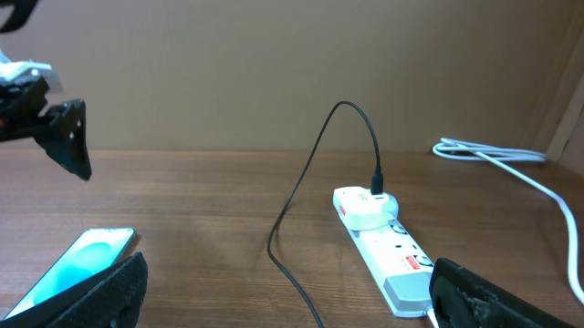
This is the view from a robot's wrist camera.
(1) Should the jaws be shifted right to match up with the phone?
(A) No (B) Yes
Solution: A
